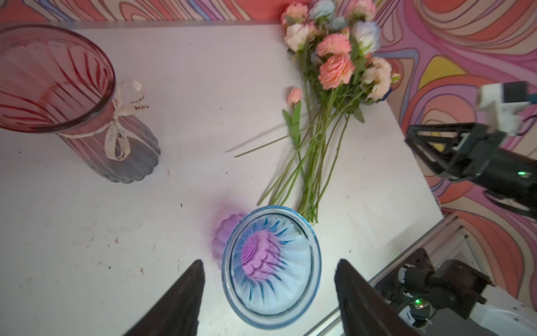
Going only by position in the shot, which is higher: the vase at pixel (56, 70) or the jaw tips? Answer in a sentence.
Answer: In the shot, the vase at pixel (56, 70) appears higher than the jaw tips.
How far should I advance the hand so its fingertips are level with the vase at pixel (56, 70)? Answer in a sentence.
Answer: Along the tool axis, the vase at pixel (56, 70) sits beyond the tool tip by 14.2 cm.
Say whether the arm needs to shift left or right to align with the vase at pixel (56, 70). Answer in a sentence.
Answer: Measured against the claw, the vase at pixel (56, 70) lies left.
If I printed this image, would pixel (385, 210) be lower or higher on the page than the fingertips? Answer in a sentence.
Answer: In the image, pixel (385, 210) appears higher than the fingertips.
